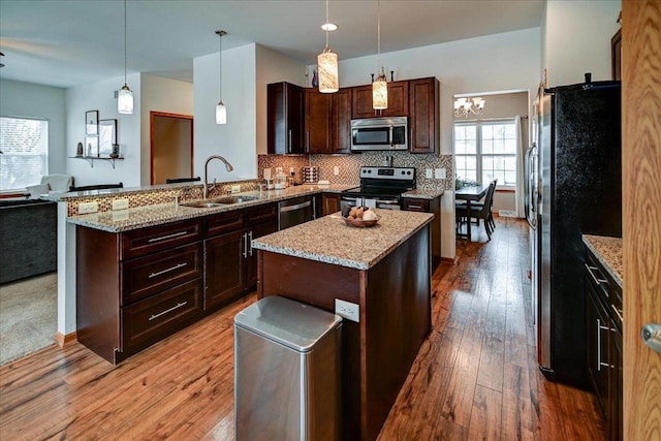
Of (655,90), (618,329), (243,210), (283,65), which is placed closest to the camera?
(655,90)

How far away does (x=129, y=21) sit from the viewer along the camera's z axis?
3.80 metres

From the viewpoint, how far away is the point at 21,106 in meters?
6.68

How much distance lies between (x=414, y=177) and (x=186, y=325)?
331cm

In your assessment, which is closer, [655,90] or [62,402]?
[655,90]

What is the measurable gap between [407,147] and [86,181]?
6.35 metres

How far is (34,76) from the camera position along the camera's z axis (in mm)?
6277

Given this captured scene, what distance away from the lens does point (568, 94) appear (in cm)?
190

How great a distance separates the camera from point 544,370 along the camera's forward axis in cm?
214

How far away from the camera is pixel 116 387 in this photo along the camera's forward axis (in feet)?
6.88

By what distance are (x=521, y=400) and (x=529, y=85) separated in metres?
3.59

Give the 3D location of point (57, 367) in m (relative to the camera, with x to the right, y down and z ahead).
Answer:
(-1.79, 0.96, 2.31)

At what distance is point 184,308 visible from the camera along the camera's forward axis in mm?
2760

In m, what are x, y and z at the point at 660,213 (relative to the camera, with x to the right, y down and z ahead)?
(0.68, -0.01, 0.73)

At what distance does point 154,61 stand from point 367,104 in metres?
3.29

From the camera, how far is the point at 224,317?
3053 millimetres

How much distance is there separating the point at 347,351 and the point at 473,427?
802 millimetres

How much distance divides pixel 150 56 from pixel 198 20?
1755 mm

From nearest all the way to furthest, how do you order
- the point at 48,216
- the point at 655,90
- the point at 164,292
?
the point at 655,90 → the point at 164,292 → the point at 48,216

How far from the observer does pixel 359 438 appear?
1600 millimetres

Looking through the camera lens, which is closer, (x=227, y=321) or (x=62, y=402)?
(x=62, y=402)

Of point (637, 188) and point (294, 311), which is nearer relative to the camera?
point (637, 188)

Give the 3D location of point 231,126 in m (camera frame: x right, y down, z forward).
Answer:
(-1.33, -1.26, 4.74)
